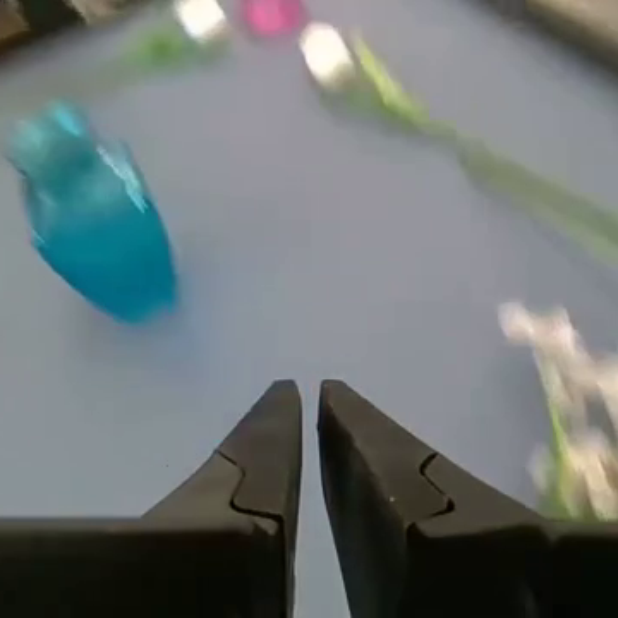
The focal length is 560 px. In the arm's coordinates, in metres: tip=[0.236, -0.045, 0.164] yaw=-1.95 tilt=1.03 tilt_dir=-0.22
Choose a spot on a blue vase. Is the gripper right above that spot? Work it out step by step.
Blue vase: at (96, 224)
Going straight down, the gripper lands at: (378, 583)
Gap right in the image ≈ -0.118 m
Gap up in the image ≈ 0.159 m
Image right, in the arm's axes = (cos(yaw), sin(yaw)) = (cos(-1.95), sin(-1.95)) = (-0.370, -0.929)
Image up, in the arm's axes = (-sin(yaw), cos(yaw)) = (0.929, -0.370)
Move = gap right · image right + gap up · image up = -0.118 · (-0.370, -0.929) + 0.159 · (0.929, -0.370) = (0.191, 0.051) m
Goal = tip + move = (0.236, -0.045) + (0.191, 0.051) = (0.427, 0.006) m
Length of the move = √(0.191² + 0.051²) = 0.198 m
Lined up (within 0.02 m)? 0.198 ≥ 0.02, so no
